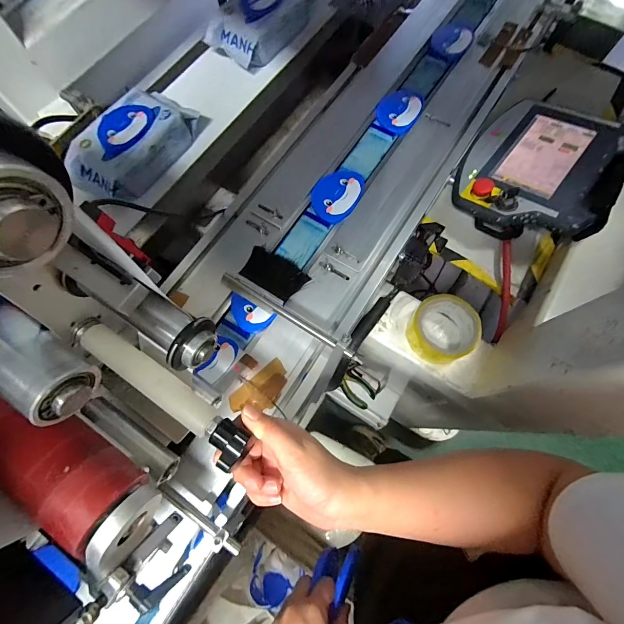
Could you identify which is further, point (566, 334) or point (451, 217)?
point (451, 217)

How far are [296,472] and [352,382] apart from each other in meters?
0.517

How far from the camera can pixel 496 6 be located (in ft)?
2.084

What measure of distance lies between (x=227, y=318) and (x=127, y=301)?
230 mm

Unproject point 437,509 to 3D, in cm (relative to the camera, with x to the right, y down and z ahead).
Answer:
(10.7, 16.8, 28.5)

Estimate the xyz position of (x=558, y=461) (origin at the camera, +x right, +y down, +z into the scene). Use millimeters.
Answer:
(218, 132, 296)

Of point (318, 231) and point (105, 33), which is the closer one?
point (318, 231)

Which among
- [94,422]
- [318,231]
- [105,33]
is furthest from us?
[105,33]

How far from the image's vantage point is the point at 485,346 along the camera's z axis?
529 mm

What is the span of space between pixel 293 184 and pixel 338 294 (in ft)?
0.626

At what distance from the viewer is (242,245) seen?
1.582 ft

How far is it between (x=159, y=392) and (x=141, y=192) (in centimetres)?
38.7

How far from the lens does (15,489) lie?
8.68 inches

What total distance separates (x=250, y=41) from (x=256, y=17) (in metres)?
0.041

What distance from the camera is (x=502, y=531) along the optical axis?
0.940 ft

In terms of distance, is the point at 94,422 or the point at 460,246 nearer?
the point at 94,422

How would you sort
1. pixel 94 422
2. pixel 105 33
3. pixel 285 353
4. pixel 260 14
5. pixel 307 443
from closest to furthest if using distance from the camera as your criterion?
1. pixel 307 443
2. pixel 94 422
3. pixel 285 353
4. pixel 260 14
5. pixel 105 33

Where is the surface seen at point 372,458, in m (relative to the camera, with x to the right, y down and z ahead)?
(0.203, 0.489, 1.118)

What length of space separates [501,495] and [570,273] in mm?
325

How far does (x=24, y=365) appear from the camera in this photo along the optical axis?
13.6cm

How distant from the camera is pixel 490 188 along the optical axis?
0.482 meters

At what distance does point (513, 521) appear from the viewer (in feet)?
0.945

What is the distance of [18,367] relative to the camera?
13.5 cm
